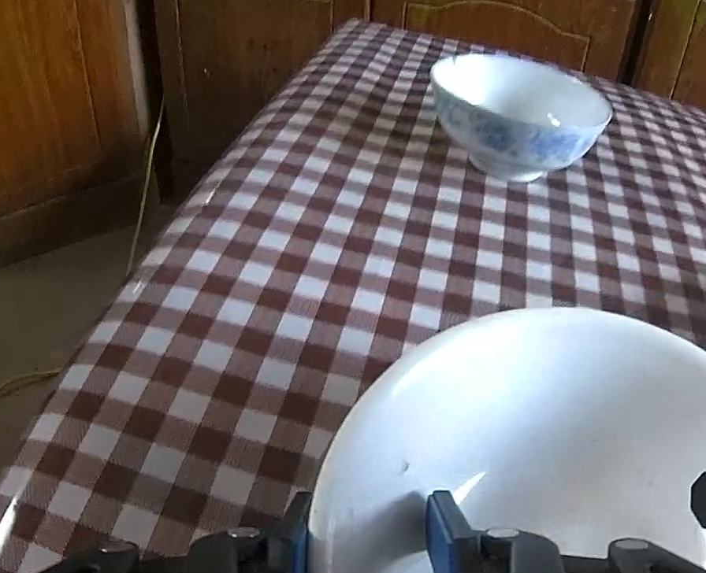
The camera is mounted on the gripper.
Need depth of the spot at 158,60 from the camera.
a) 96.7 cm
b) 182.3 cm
a) 96.7 cm
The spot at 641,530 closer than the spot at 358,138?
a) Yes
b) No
a) Yes
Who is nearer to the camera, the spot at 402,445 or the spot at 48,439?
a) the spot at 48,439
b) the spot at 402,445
b) the spot at 402,445
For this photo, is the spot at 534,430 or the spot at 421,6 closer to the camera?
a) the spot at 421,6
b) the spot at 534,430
b) the spot at 534,430
